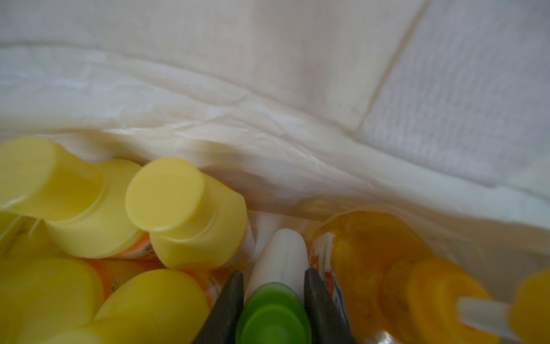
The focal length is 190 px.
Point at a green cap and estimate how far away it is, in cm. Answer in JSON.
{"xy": [273, 321], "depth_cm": 6.2}
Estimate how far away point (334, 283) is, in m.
0.114
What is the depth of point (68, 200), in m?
0.079
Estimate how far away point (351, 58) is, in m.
0.042
